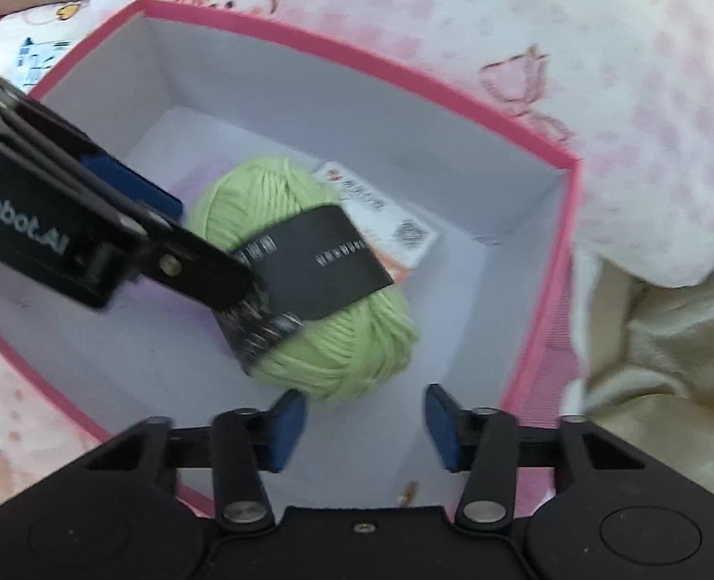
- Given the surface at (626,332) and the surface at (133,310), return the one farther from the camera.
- the surface at (626,332)
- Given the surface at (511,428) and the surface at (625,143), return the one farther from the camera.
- the surface at (625,143)
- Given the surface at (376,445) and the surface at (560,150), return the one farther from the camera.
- the surface at (376,445)
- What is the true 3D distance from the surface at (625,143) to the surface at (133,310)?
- about 33 cm
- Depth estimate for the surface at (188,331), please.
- about 23 cm
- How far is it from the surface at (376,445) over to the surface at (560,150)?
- about 18 cm
